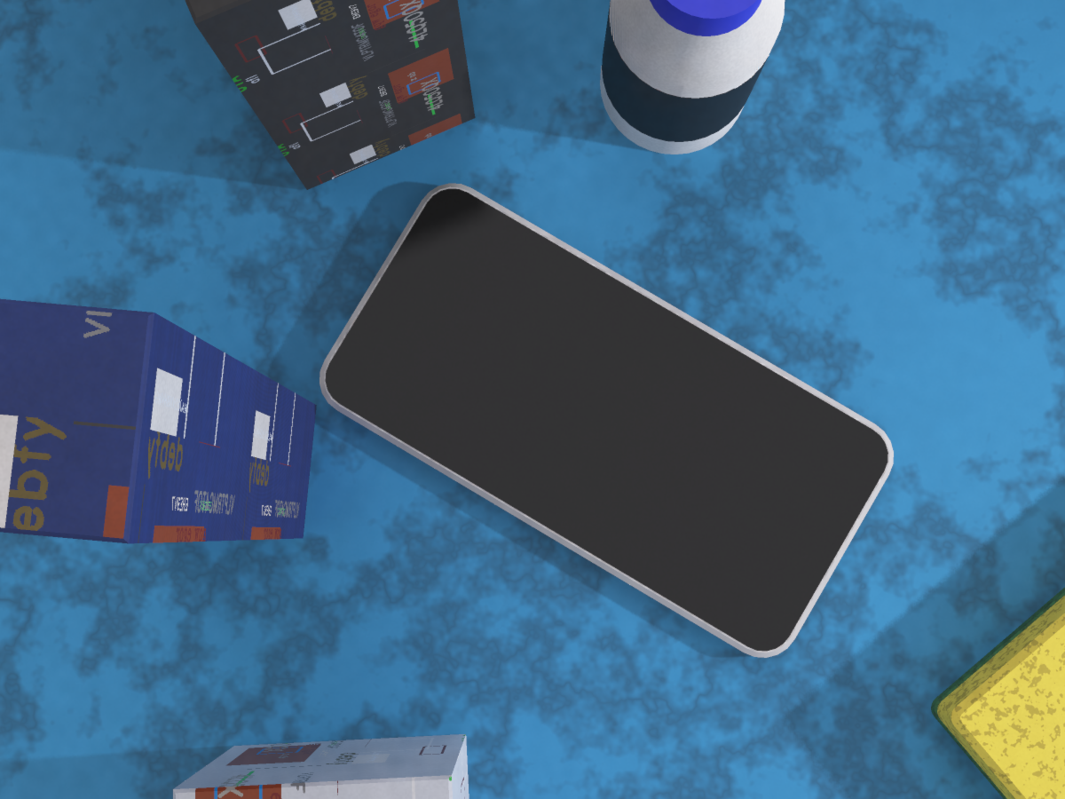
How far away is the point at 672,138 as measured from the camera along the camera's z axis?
17.30 inches

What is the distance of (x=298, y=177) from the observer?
0.44m

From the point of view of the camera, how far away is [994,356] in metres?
0.45

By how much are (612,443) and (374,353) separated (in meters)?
0.07

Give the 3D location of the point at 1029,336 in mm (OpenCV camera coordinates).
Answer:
(148, -19, 453)

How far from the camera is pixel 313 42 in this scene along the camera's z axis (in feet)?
1.13

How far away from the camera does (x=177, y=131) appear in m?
0.46

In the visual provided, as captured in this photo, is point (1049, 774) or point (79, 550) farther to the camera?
point (79, 550)

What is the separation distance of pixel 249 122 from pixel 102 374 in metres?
0.22

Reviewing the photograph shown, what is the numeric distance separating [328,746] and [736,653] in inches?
4.75

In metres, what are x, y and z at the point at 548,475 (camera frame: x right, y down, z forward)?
(0.005, 0.022, 0.442)

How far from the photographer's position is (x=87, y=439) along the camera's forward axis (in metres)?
0.26

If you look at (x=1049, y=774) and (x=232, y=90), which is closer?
(x=1049, y=774)

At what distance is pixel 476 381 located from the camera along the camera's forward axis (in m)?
0.44

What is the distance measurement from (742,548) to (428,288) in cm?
11.9

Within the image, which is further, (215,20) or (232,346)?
(232,346)

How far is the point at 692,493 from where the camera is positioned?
0.44 meters
